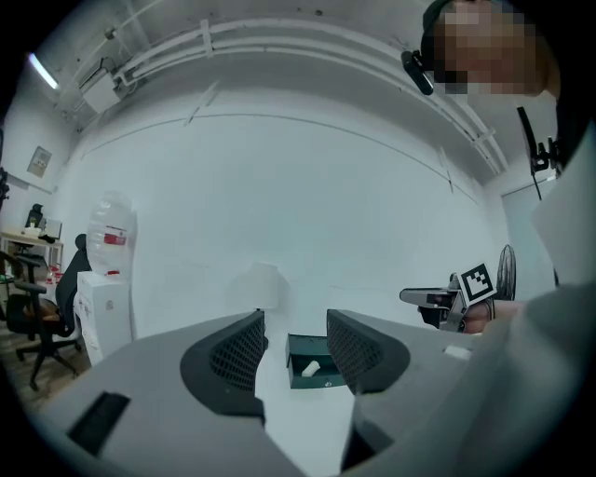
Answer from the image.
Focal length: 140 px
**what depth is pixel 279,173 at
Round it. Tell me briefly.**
About 31 in.

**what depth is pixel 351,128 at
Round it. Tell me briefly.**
About 36 in.

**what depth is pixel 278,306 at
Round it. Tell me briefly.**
About 26 in.

